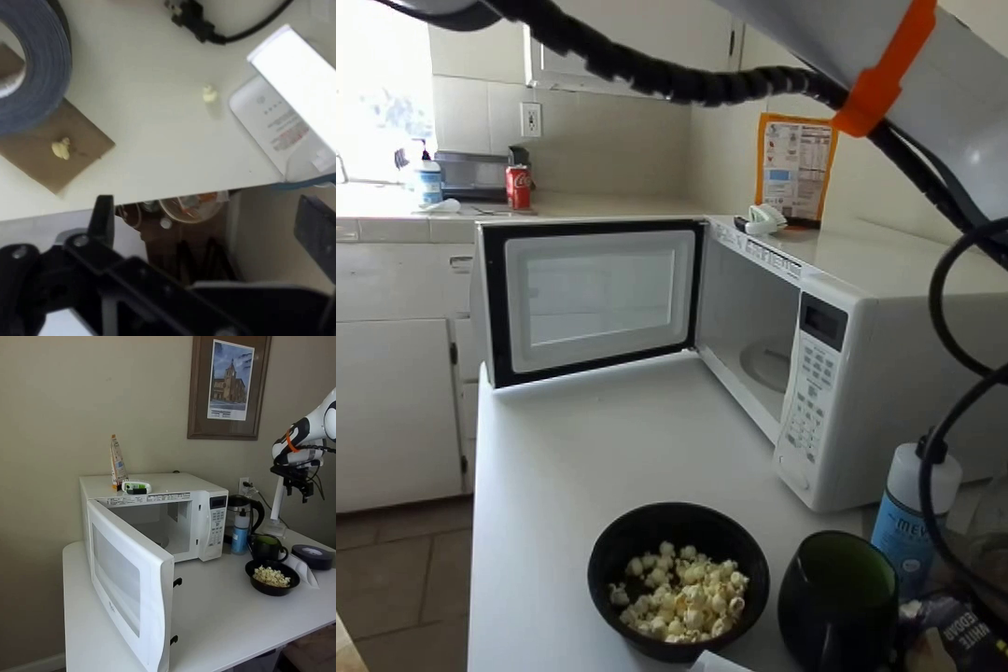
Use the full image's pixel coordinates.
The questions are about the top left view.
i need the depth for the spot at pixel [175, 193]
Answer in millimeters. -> 481 millimeters
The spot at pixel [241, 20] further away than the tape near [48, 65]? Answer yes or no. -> yes
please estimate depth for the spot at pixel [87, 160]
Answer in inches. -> 16.5 inches
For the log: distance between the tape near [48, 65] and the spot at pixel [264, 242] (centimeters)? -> 118.9 centimeters
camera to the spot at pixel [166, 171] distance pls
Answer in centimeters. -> 45.3 centimeters
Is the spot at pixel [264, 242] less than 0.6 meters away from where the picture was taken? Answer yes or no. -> no
